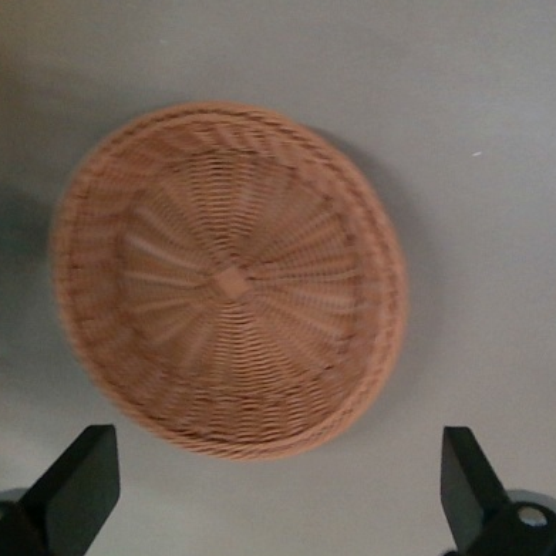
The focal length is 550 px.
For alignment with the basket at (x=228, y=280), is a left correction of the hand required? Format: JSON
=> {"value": true}
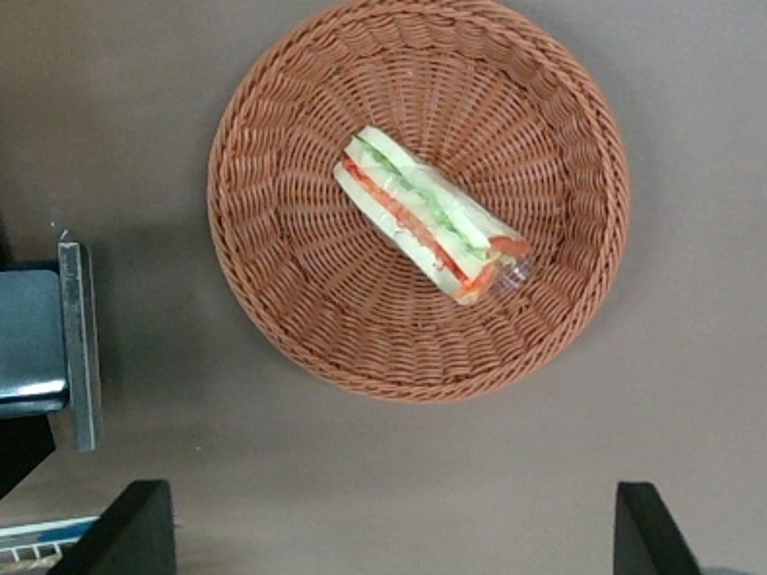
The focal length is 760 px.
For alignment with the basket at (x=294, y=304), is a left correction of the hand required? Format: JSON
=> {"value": true}
